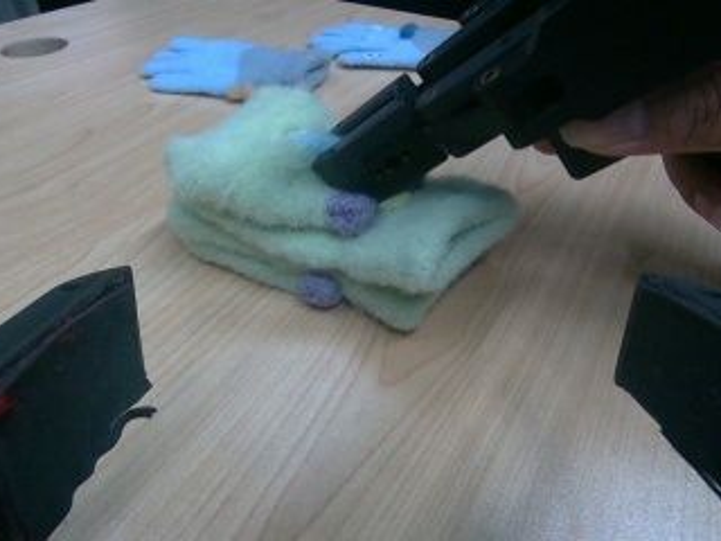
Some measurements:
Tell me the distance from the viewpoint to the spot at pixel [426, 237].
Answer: Estimated at 0.157 m.
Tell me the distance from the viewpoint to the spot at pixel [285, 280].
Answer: Estimated at 0.175 m.
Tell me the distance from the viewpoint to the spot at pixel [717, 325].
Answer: Estimated at 0.075 m.
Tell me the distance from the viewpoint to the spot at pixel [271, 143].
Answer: Estimated at 0.163 m.
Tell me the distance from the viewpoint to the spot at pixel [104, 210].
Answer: Estimated at 0.212 m.
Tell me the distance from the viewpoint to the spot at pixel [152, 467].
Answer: Estimated at 0.126 m.
